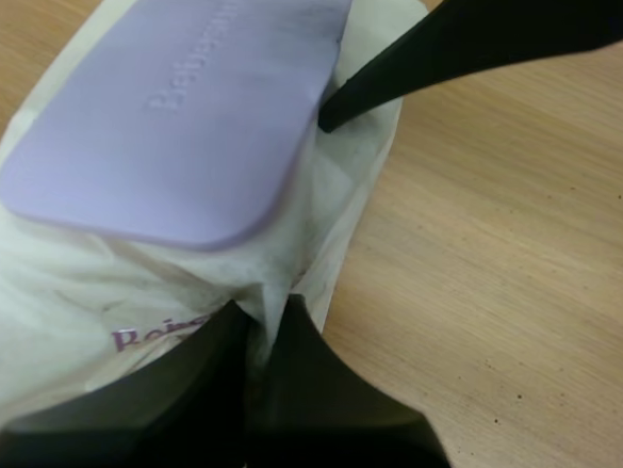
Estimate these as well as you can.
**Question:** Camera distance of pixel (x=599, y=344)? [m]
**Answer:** 0.172 m.

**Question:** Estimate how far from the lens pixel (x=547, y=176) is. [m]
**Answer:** Looks like 0.209 m.

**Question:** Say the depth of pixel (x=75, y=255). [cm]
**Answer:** About 10.6 cm.

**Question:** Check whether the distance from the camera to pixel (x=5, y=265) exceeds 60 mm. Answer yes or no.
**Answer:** Yes.

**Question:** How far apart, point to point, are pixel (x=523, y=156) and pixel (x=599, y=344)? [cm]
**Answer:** Best guess: 9.7 cm.

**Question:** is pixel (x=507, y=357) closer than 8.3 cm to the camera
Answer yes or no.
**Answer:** No.

